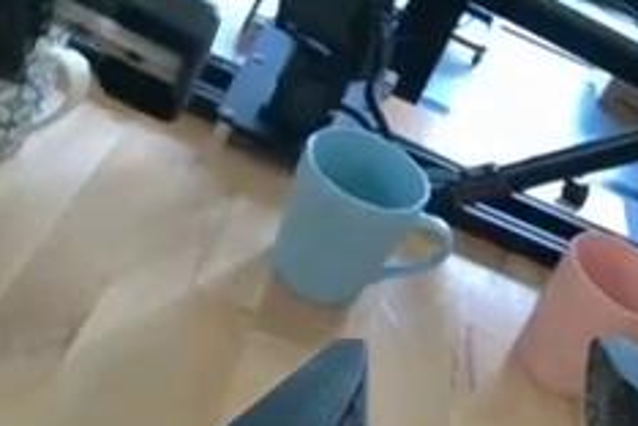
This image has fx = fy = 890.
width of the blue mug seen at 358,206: 11.3 cm
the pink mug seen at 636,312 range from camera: 65.2 cm
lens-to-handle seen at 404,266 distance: 62.4 cm
